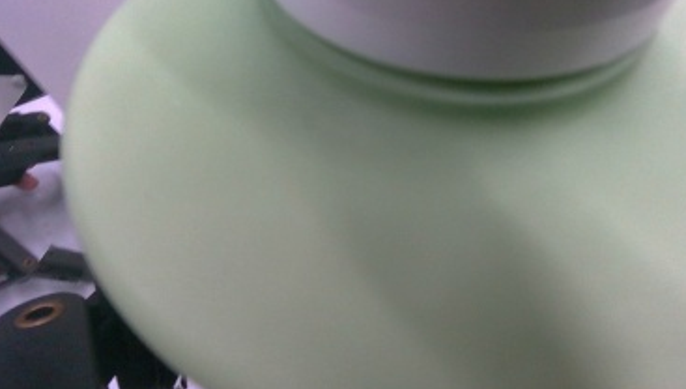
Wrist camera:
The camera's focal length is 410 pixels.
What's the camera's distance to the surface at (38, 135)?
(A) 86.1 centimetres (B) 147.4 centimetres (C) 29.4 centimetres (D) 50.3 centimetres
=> (C)
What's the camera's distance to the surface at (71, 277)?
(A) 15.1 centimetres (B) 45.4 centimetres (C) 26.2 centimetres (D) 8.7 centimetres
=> (C)
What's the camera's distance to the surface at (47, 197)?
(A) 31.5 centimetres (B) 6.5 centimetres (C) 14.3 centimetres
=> (A)
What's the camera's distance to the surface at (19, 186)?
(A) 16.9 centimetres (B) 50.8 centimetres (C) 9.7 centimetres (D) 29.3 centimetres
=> (D)
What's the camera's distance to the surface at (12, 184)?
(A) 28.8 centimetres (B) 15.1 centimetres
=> (A)
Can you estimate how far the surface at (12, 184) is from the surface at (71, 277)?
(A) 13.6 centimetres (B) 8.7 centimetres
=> (B)
